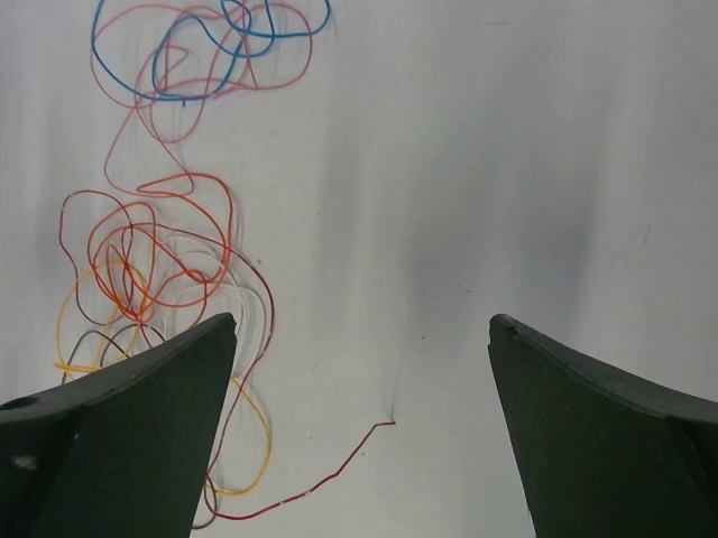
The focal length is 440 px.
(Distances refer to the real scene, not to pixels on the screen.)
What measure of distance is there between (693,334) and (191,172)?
326 millimetres

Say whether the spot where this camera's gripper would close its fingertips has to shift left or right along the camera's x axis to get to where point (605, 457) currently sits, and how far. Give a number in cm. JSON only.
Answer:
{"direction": "right", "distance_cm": 4.4}

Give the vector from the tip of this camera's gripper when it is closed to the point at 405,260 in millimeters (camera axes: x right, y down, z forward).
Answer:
(25, -23, 108)

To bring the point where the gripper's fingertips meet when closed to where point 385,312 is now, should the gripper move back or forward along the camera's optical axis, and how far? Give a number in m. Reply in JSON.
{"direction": "forward", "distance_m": 0.115}

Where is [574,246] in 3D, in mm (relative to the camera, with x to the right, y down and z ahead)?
(105, -13, 217)

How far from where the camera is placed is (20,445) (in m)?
0.057

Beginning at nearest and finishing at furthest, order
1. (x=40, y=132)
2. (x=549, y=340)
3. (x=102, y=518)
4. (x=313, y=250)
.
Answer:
(x=102, y=518)
(x=549, y=340)
(x=313, y=250)
(x=40, y=132)

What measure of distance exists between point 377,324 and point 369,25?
179 millimetres

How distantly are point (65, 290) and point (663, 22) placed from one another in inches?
19.14

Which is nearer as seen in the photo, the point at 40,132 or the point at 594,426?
the point at 594,426

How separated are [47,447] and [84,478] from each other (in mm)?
11

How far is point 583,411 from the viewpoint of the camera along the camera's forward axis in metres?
0.085

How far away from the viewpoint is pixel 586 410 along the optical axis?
84 millimetres

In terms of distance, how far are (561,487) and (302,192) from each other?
0.756 feet

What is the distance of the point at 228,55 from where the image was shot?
0.307 m

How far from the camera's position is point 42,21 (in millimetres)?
401

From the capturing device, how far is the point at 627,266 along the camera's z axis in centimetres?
20.8

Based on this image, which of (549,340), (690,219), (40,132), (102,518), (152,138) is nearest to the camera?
(102,518)

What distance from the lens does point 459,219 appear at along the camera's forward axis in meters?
0.242

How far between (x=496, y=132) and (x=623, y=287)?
0.100 m

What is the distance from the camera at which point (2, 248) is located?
17.93 inches

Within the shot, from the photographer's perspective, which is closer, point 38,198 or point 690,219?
point 690,219

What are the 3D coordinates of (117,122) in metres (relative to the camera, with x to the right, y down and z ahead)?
(-0.206, -0.125, 0.363)

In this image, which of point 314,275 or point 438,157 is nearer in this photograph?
point 438,157

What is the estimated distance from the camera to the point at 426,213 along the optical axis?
25.0 cm

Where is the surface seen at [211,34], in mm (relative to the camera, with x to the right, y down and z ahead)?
(-110, -171, 313)

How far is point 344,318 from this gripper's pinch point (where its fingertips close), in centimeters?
12.9
